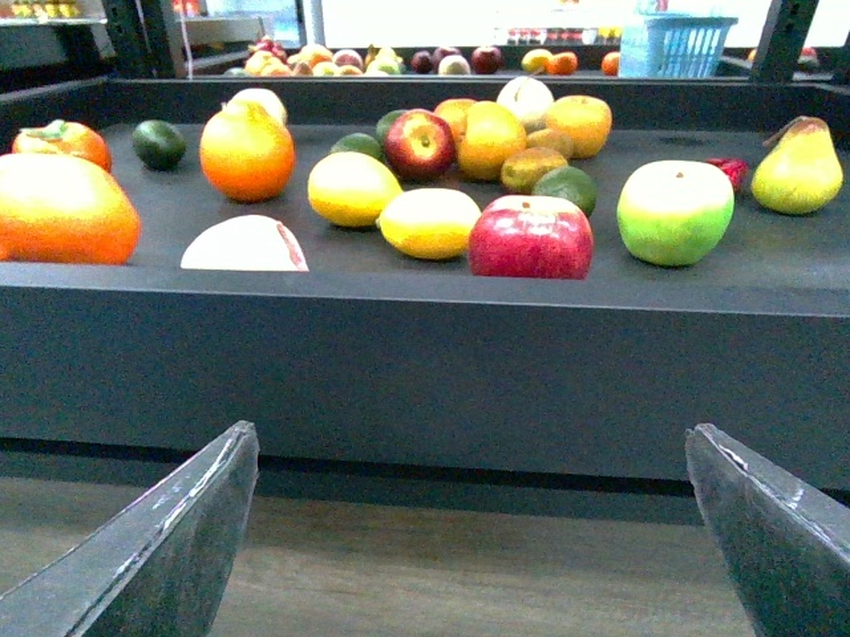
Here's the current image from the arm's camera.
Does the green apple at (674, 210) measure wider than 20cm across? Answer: no
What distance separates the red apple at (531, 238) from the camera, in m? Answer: Looks like 0.310m.
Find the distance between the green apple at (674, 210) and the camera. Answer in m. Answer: 0.367m.
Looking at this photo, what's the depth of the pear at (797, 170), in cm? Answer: Looks like 48.3cm.
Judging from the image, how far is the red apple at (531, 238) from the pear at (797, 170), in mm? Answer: Best guess: 343mm.
